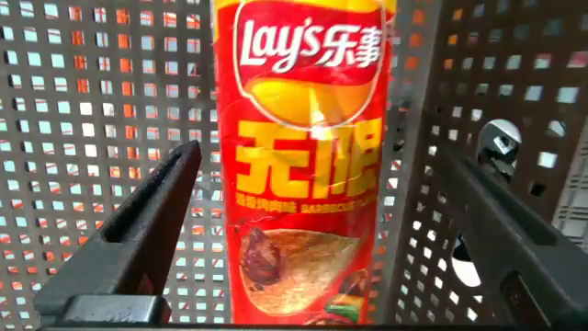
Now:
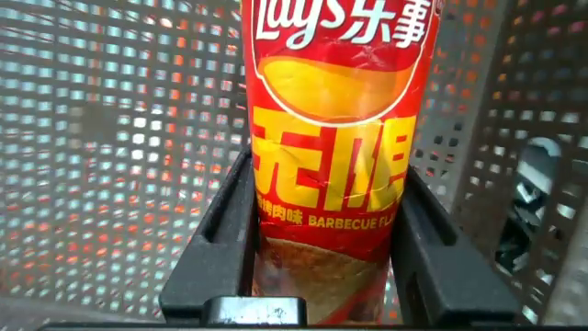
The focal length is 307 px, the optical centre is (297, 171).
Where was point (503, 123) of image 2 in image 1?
[455, 103]
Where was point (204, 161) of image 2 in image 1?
[100, 183]
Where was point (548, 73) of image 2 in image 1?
[502, 36]
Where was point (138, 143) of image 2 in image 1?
[11, 171]
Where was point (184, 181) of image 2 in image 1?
[82, 209]
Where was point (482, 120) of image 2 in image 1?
[431, 99]
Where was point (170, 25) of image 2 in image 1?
[9, 11]
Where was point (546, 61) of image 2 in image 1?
[500, 19]
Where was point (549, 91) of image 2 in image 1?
[505, 61]
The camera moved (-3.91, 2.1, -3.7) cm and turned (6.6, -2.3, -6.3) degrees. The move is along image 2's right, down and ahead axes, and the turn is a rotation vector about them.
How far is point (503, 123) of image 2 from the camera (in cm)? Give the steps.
Match in image 1: (455, 103)
Lens distortion: small
Without the rotation = (455, 103) rotated by (-6.6, 2.3, 6.3) degrees = (473, 157)
Shift in y = 157 - 123 = 34 px
Pixels from centre = 157 - 171 = -14 px
Depth = (focal length * move down - pixels from centre * move ahead) / shift = (307 * 2.1 - (-14) * (-3.7)) / 34 = (644.7 - 51.8) / 34 = 592.9 / 34 = 17.4 cm
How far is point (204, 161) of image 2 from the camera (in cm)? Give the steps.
Match in image 1: (100, 183)
Lens distortion: small
Without the rotation = (100, 183) rotated by (-6.6, 2.3, 6.3) degrees = (114, 197)
Shift in x = 114 - 204 = -90 px
Pixels from centre = 114 - 297 = -183 px
Depth = (focal length * move right - pixels from centre * move ahead) / shift = (307 * (-3.91) - (-183) * (-3.7)) / (-90) = (-1200.37 - 677.1) / (-90) = -1877.47 / (-90) = 20.9 cm
